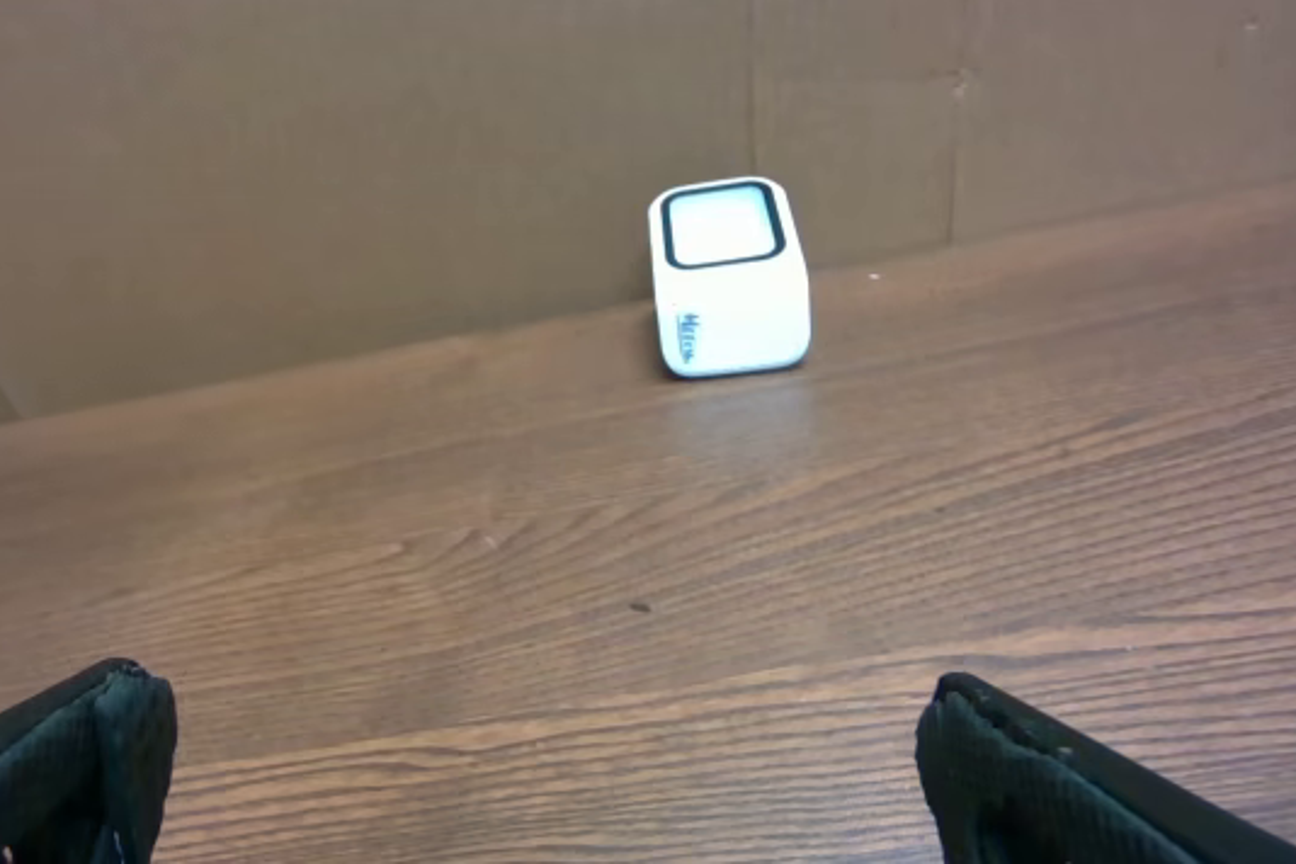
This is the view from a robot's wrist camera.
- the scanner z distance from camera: 471mm
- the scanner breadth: 90mm
